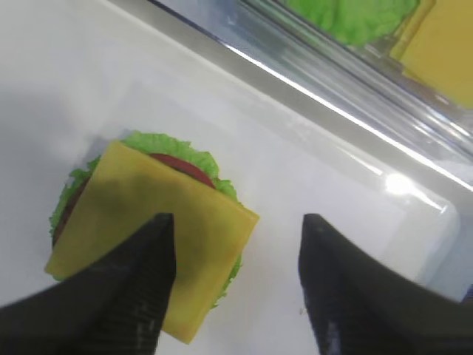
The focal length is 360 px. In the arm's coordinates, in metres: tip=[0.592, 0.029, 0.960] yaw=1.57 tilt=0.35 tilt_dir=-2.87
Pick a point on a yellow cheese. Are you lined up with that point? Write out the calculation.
Yellow cheese: pixel (130, 188)
Where the gripper would land: (253, 196)
Error right in the image: about -0.066 m
Error up in the image: about 0.009 m
Image right, in the arm's axes = (cos(yaw), sin(yaw)) = (cos(1.57), sin(1.57)) = (0.001, 1.000)
Image up, in the arm's axes = (-sin(yaw), cos(yaw)) = (-1.000, 0.001)
Move = error right * image right + error up * image up = -0.066 * (0.001, 1.000) + 0.009 * (-1.000, 0.001) = (-0.009, -0.066) m
Target = tip + move = (0.592, 0.029) + (-0.009, -0.066) = (0.583, -0.037) m
Length of the move = sqrt((-0.009)^2 + (-0.066)^2) = 0.067 m
Lined up (within 0.02 m)? 0.067 >= 0.02, so no
